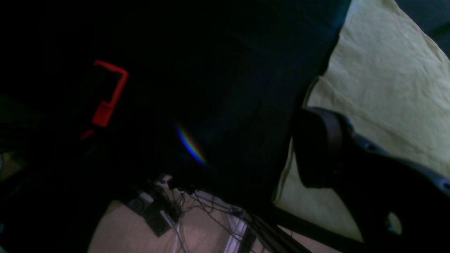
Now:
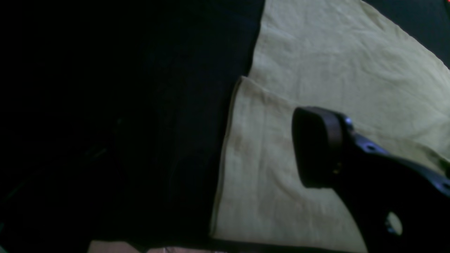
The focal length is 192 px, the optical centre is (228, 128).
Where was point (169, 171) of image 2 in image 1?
[249, 141]
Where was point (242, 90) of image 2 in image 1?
[317, 88]
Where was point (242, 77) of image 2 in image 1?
[319, 76]
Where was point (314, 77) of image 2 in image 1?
[379, 90]
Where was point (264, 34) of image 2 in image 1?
[341, 45]
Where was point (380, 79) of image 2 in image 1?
[437, 105]
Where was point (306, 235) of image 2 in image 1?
[352, 227]
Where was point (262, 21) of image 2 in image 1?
[341, 33]
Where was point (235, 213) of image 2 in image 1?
[296, 190]
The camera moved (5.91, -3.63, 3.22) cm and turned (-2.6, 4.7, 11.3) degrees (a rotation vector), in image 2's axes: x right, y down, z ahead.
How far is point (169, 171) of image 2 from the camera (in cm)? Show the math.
Match in image 1: (249, 141)
Lens distortion: small
With the camera's turn undone = (249, 141) rotated by (2.6, -4.7, -11.3) degrees = (235, 129)
Parallax in x = 235 - 169 = 66 px
Pixels from centre = 235 - 228 = 7 px
Depth = (focal length · move right - pixels from centre · move ahead) / parallax = (192 · 5.91 - 7 · 3.22) / 66 = (1134.72 - 22.54) / 66 = 1112.18 / 66 = 16.9 cm
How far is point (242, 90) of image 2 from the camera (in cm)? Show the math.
Match in image 1: (317, 88)
Lens distortion: small
With the camera's turn undone = (317, 88) rotated by (2.6, -4.7, -11.3) degrees = (290, 65)
Parallax in x = 290 - 242 = 48 px
Pixels from centre = 290 - 228 = 62 px
Depth = (focal length · move right - pixels from centre · move ahead) / parallax = (192 · 5.91 - 62 · 3.22) / 48 = (1134.72 - 199.64) / 48 = 935.08 / 48 = 19.5 cm
